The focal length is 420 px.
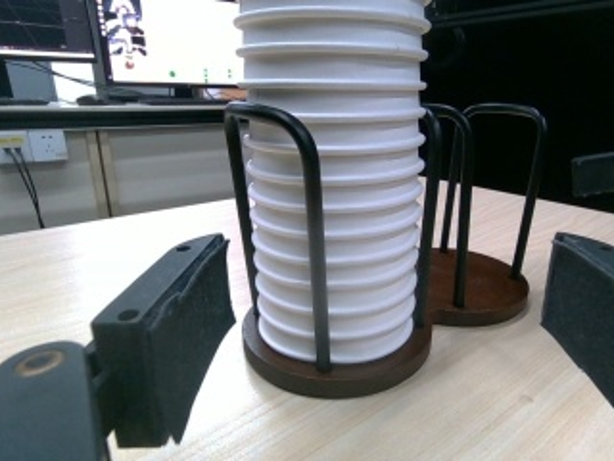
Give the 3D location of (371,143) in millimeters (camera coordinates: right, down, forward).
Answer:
(26, -36, 168)

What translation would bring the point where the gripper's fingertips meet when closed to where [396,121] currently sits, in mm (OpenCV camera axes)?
(17, -53, 58)

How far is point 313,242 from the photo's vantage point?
6.66 inches

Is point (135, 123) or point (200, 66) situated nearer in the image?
point (135, 123)

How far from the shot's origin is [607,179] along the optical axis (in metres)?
0.232

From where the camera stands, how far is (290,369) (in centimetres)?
19.8

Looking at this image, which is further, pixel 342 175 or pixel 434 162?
pixel 434 162

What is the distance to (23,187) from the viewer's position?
4.234 feet

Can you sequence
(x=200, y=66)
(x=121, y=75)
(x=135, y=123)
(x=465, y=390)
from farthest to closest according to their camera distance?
(x=200, y=66) > (x=121, y=75) > (x=135, y=123) > (x=465, y=390)

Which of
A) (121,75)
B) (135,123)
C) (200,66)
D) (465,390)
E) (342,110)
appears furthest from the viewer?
(200,66)

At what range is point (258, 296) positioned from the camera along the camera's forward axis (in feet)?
0.782

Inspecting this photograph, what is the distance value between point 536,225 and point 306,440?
14.48 inches

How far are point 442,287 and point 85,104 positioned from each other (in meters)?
1.540

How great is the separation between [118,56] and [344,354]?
172.3 centimetres

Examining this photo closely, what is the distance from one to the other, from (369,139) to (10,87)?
1839mm

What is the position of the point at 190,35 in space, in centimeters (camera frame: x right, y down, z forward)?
(-46.4, -78.8, 172.8)

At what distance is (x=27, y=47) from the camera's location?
4.954 feet

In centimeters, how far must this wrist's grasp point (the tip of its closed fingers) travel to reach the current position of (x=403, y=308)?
10.3

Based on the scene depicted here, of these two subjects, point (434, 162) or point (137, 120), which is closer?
point (434, 162)

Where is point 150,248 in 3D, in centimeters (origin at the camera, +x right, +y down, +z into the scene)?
(-14.1, 1.7, 39.3)

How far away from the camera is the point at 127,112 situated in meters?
1.281

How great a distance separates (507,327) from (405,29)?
7.21 inches

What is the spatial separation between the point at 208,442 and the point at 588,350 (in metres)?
0.152

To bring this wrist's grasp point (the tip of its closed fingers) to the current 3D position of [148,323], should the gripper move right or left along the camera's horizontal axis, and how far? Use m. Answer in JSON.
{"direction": "left", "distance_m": 0.042}

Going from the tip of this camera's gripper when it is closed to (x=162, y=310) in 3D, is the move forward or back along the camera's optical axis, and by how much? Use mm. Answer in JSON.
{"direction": "back", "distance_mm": 48}

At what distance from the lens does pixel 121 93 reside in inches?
68.30

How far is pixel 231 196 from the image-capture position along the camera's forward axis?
1.679m
